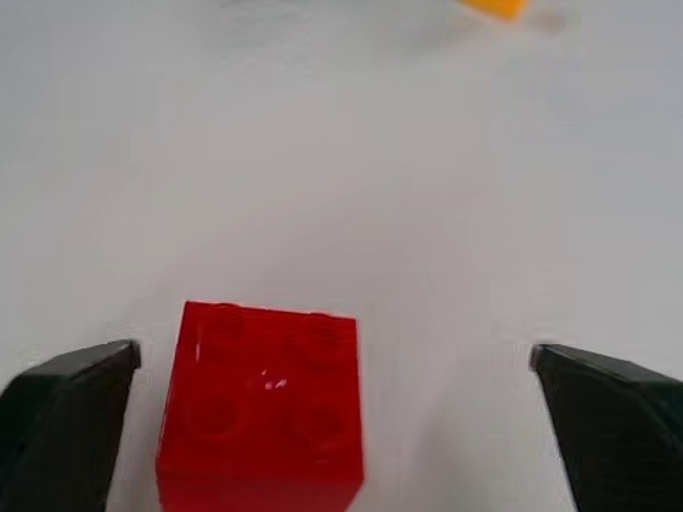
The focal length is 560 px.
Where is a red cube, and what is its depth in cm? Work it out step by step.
Pixel: (261, 454)
Edge pixels: (165, 421), (360, 432)
Size in pixels = √((360 - 165)² + (432 - 421)²) = 195 px
Actual size ≈ 3.2 cm
Depth = focal length × actual size / size in pixels = 560 × 3.2 / 195 = 9.2 cm
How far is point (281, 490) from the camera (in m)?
0.091
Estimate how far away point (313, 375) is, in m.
0.099
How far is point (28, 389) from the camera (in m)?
0.069
